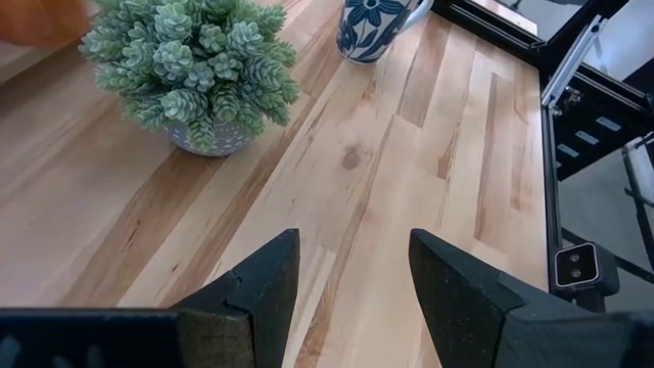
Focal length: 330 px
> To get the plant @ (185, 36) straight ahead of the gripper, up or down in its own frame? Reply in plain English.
For pointing at the plant @ (185, 36), the required vertical shift in the tool frame is up.
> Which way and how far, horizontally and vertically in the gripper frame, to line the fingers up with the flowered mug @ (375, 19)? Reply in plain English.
The gripper should go 0.043 m right and 0.108 m up.
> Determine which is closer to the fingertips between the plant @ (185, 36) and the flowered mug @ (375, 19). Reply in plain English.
The plant is the closer one.
